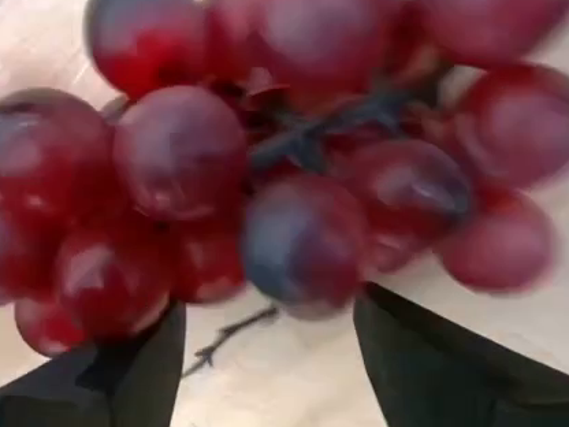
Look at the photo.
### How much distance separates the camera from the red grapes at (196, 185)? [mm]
67 millimeters, roughly.

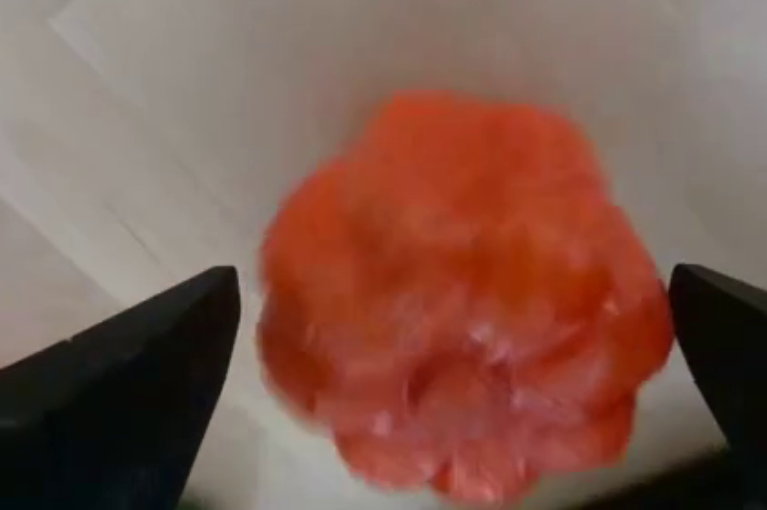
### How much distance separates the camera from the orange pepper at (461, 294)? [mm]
90 millimeters, roughly.

